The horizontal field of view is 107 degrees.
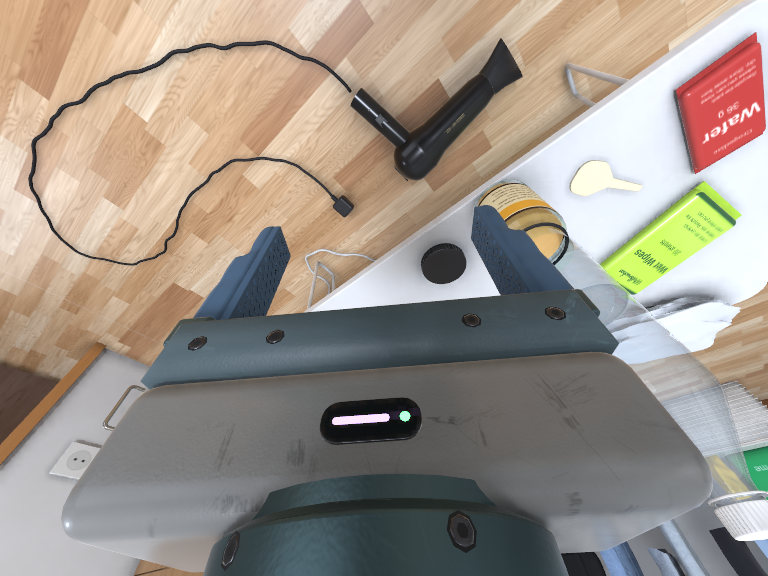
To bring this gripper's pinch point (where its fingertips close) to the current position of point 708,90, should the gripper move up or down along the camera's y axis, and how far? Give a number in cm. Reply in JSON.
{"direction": "up", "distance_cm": 17.1}

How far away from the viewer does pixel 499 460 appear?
0.047m

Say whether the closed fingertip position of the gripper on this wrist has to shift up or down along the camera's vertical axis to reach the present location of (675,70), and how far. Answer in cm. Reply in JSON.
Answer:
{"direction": "up", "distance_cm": 19.1}

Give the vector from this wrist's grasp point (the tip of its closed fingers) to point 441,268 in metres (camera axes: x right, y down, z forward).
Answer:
(0.089, 0.002, 0.267)

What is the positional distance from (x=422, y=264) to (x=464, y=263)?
6.2cm

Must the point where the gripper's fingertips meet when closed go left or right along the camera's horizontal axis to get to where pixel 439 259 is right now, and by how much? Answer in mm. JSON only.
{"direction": "right", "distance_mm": 84}

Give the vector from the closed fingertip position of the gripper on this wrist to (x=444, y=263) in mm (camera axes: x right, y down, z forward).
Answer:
(93, -5, 261)

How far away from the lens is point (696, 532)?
1308 millimetres

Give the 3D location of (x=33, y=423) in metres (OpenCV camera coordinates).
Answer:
(-0.975, 0.377, 0.795)

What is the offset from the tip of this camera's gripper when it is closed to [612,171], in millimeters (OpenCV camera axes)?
(289, -114, 196)

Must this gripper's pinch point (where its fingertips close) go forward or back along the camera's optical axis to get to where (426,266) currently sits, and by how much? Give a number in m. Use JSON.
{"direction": "forward", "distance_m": 0.263}

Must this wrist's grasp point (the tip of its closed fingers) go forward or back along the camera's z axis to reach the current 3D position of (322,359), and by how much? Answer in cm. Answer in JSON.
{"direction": "back", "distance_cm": 9.4}

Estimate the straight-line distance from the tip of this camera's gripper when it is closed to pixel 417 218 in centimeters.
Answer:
59.2

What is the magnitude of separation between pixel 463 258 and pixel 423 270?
0.198ft

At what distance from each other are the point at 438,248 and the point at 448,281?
62 millimetres

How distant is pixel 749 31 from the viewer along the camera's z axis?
27.4 cm

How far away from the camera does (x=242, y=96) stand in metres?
0.552

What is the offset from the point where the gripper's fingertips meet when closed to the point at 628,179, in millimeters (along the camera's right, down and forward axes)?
(315, -107, 203)

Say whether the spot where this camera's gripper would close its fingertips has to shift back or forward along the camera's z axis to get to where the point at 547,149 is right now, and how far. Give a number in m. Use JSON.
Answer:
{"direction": "forward", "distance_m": 0.177}

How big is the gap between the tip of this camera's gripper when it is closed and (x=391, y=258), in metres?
0.271
